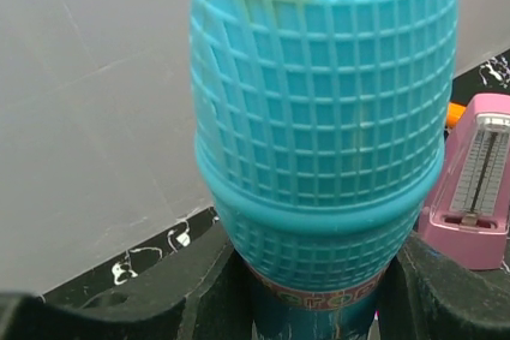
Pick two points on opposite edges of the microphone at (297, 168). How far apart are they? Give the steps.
Real size ≈ 4.2 cm
Endpoints: (199, 168), (441, 168)
Apparent size = 441 - 199 = 242 px
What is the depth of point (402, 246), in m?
0.099
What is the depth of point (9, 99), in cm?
37.6
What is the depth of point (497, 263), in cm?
51.2
